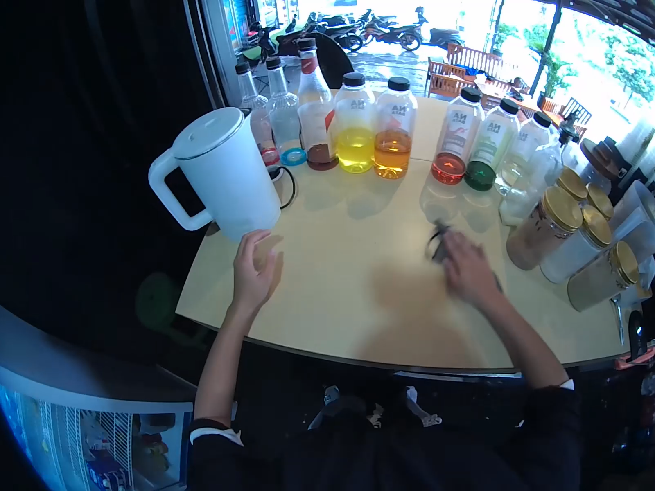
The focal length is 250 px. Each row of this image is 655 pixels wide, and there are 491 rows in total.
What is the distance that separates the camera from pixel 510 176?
1.486ft

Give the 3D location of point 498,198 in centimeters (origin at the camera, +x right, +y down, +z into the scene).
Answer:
(40.4, -11.8, 49.5)

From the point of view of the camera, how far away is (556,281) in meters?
0.370

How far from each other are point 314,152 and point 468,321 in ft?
1.603

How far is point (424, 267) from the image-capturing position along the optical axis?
428 millimetres

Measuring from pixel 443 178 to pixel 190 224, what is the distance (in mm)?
562

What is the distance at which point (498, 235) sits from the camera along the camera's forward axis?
0.448 metres

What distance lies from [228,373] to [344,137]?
0.524 metres

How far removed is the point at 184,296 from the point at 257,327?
0.181 metres

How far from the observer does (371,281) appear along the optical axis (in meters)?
0.427

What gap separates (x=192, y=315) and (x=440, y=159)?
2.114 ft

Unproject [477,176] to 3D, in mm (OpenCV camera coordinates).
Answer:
(357, -172, 515)

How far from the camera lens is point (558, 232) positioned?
0.926 feet

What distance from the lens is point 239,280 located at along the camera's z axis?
39.5 cm

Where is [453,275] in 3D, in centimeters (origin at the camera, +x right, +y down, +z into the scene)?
(21.8, 5.2, 39.8)

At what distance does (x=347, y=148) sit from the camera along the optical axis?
561mm

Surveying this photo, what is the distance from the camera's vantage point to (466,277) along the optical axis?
372 mm

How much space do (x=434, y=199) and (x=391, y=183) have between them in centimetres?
10.4
